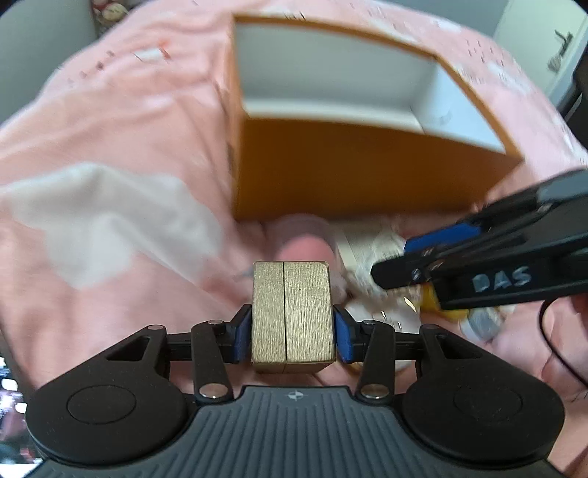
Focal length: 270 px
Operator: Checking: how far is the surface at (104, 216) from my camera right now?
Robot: 14.8 cm, roughly.
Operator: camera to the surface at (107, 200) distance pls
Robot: The camera is 15.1 cm from the surface at (107, 200).
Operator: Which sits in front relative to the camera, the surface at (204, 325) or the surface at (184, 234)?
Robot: The surface at (204, 325) is closest.
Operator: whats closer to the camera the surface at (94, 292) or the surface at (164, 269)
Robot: The surface at (94, 292), I think.
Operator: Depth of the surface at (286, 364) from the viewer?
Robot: About 11.7 cm.
